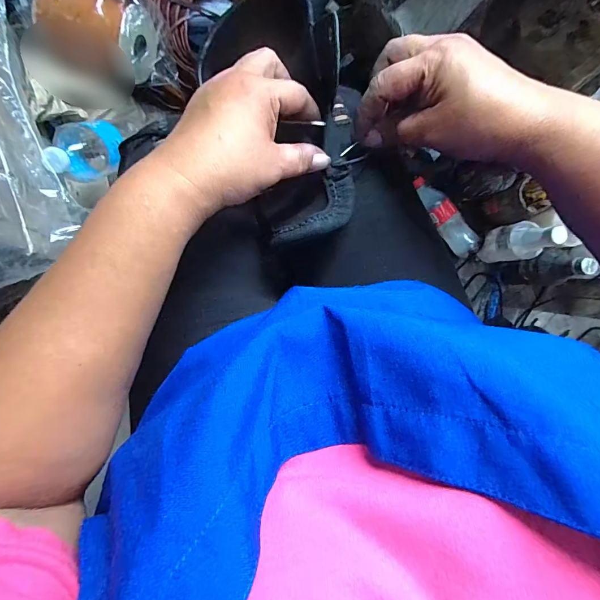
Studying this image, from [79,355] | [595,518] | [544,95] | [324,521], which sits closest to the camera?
[595,518]

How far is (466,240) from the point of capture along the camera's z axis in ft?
2.382

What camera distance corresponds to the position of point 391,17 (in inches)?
16.08

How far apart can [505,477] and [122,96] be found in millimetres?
746

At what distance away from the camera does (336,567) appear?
0.452 feet

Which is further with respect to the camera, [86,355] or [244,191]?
[244,191]

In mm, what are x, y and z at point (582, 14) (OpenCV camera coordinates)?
(345, -349, 443)

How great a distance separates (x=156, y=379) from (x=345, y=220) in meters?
0.181

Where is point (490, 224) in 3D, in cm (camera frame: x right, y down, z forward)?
(38.1, -15.2, 73.6)

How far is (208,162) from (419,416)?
0.170 metres

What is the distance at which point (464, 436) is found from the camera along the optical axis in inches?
5.61

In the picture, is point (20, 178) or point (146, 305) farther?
point (20, 178)

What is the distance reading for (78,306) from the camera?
0.181 meters

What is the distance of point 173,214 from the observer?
0.199 metres

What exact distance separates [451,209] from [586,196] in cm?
51.8

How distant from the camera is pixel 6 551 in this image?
15.0 cm

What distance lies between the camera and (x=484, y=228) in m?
0.744

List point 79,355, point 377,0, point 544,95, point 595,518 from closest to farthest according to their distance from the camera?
point 595,518 → point 79,355 → point 544,95 → point 377,0

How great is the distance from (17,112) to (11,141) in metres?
0.043

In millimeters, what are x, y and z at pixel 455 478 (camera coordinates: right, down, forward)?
(59, 68, 142)

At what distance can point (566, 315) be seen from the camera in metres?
0.815

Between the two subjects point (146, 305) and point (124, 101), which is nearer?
point (146, 305)

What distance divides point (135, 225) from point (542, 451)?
0.201 meters
